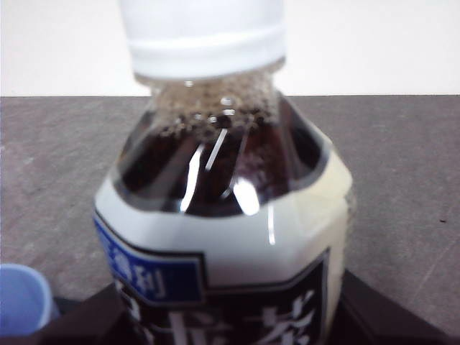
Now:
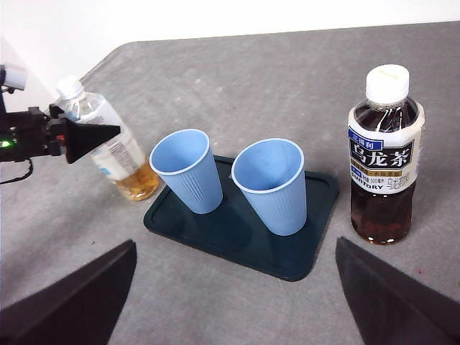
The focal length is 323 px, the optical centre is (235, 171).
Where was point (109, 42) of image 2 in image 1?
out of view
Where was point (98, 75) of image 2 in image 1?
out of view
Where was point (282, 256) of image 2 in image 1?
out of view
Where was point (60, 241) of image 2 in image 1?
out of view
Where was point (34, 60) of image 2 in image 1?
out of view
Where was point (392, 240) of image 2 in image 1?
out of view
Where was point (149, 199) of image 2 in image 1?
out of view
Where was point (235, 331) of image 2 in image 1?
out of view
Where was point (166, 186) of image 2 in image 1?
out of view
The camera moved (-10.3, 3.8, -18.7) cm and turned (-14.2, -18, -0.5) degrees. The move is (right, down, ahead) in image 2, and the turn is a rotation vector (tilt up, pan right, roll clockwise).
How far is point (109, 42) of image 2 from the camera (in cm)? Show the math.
In image 1: out of view, so can't triangulate
Depth by eye ≈ 104.2 cm
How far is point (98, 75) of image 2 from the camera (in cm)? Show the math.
In image 1: out of view, so can't triangulate
Depth by eye ≈ 92.5 cm
